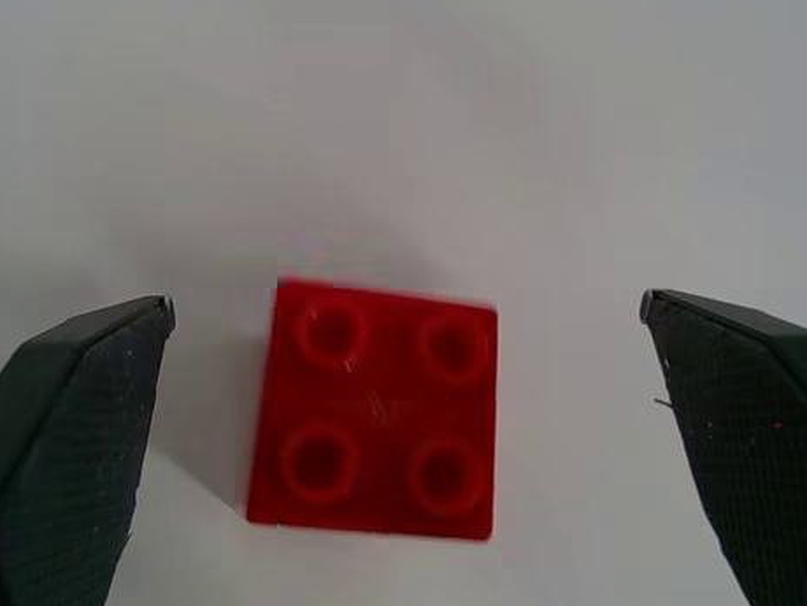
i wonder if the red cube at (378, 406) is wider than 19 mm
yes
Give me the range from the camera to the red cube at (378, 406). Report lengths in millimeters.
95
